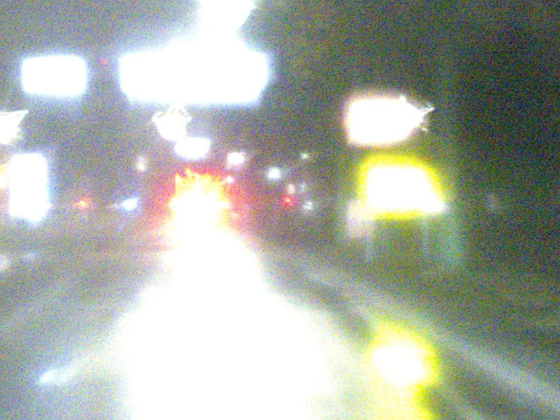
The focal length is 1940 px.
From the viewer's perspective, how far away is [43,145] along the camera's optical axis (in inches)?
2899

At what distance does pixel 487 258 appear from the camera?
33743mm

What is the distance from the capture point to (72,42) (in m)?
73.5

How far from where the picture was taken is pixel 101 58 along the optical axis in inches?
2896

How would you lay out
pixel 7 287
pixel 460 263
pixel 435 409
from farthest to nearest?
pixel 7 287 > pixel 435 409 > pixel 460 263

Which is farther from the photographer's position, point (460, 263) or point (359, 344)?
point (359, 344)

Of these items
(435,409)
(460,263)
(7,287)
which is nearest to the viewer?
(460,263)

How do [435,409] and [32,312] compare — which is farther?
[32,312]

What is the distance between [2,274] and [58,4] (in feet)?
34.0

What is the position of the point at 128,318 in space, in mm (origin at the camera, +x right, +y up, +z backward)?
(-5742, -4092, -73815)

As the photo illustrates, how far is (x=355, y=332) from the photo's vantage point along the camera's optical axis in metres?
33.8

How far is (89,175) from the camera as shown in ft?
242

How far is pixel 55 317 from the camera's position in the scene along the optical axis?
73.7 meters

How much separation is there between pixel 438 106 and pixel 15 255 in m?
41.5

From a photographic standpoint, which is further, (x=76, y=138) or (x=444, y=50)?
(x=76, y=138)

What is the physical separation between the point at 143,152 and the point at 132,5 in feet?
18.2

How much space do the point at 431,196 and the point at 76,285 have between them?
4146 cm

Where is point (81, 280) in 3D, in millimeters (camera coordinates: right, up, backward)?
(-7544, -2682, -73721)

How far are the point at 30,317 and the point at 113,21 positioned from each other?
11597 mm

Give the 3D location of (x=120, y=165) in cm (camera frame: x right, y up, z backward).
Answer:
(-607, 169, -7381)

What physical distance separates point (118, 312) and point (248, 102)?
937 centimetres

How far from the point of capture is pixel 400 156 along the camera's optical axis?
33.8m

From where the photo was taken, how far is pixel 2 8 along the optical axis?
73.1 meters
